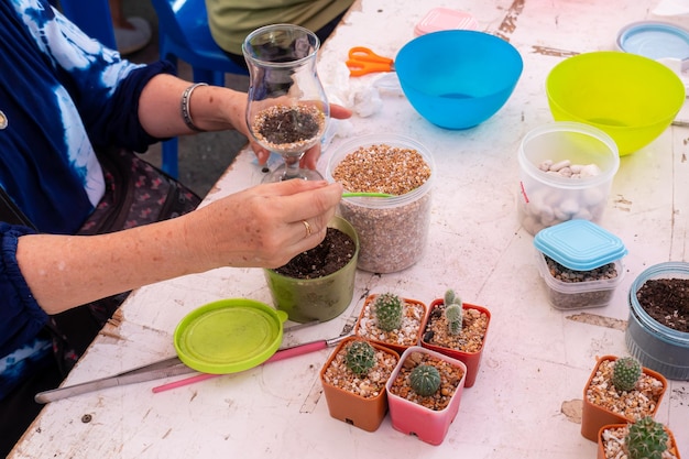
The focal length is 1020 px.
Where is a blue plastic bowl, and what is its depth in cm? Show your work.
Position in the image: (458, 76)
Edges: (400, 77), (521, 74)
Size in the image = √((521 - 400)² + (77 - 74)²) = 121 px
Physical size ≈ 16.6 cm
Depth = focal length × physical size / size in the image = 1020 × 16.6 / 121 = 139.9 cm
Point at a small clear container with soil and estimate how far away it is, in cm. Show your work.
Position in the image: (385, 215)
Edges: (375, 134), (397, 270)
Size in the image = √((397 - 375)² + (270 - 134)²) = 138 px
Physical size ≈ 15.7 cm
Depth = focal length × physical size / size in the image = 1020 × 15.7 / 138 = 116.0 cm
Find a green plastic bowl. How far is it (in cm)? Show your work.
Position in the image: (616, 96)
Edges: (546, 82), (680, 108)
Size in the image = √((680 - 546)² + (108 - 82)²) = 136 px
Physical size ≈ 18.0 cm
Depth = focal length × physical size / size in the image = 1020 × 18.0 / 136 = 135.0 cm
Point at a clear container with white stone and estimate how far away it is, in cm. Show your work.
Position in the image: (564, 174)
Edges: (524, 228), (599, 129)
Size in the image = √((599 - 524)² + (228 - 129)²) = 124 px
Physical size ≈ 14.7 cm
Depth = focal length × physical size / size in the image = 1020 × 14.7 / 124 = 120.9 cm
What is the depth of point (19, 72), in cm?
124.0
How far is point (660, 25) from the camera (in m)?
1.473
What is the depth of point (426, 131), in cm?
137.5
